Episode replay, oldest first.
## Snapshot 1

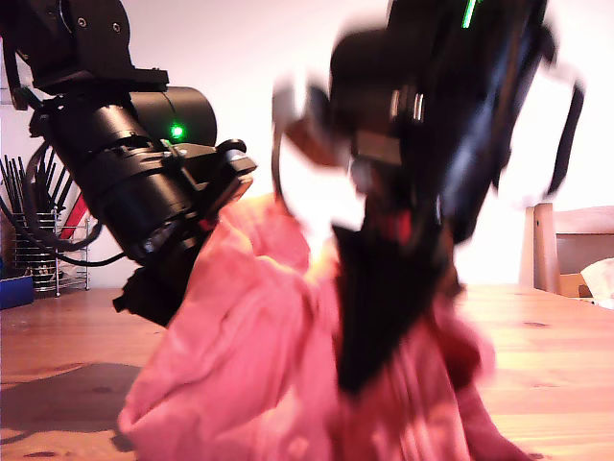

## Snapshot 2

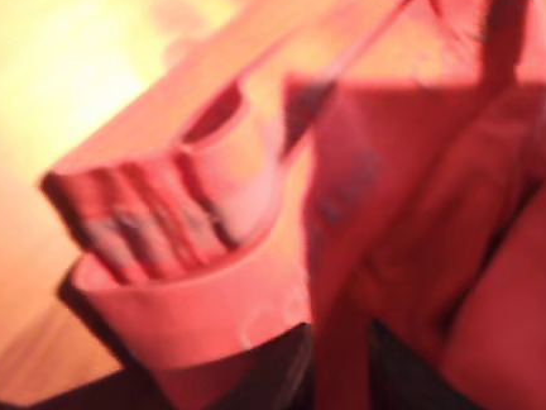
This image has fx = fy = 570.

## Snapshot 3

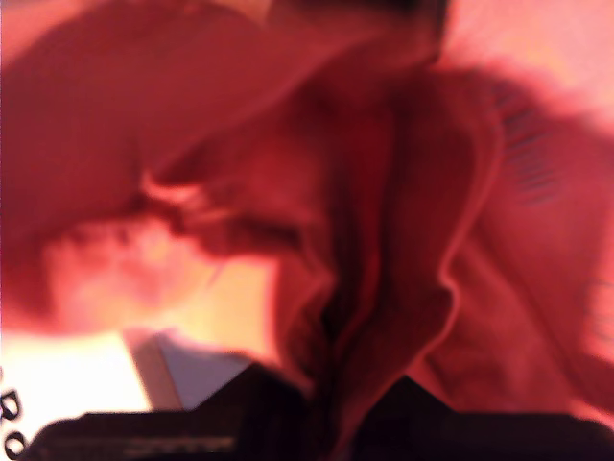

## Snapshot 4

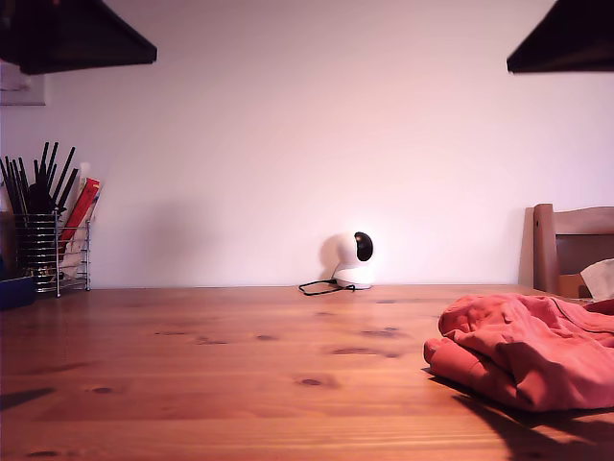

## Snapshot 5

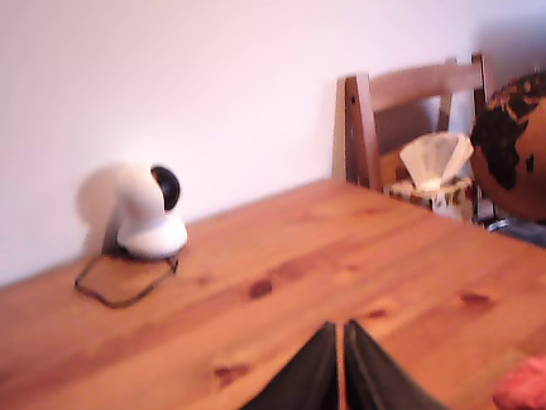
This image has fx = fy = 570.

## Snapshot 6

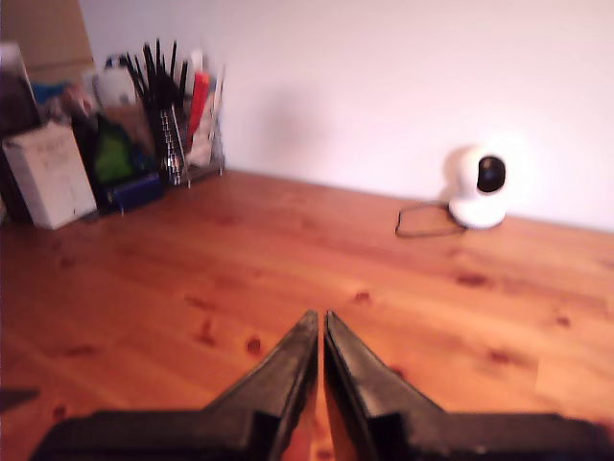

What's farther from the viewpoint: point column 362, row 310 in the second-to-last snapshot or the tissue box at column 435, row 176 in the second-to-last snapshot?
tissue box at column 435, row 176 in the second-to-last snapshot
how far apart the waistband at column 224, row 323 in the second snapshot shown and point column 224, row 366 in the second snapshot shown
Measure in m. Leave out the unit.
0.010
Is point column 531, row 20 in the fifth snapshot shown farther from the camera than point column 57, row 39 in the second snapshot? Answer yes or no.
Yes
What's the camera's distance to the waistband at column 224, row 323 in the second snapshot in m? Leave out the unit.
0.131
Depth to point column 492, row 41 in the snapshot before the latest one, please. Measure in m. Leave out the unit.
1.208
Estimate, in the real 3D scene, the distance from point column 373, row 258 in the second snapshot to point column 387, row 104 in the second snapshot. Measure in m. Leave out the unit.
0.047
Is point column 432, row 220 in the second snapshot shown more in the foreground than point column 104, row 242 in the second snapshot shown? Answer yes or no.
No
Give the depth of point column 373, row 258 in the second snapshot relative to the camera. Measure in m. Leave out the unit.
0.167
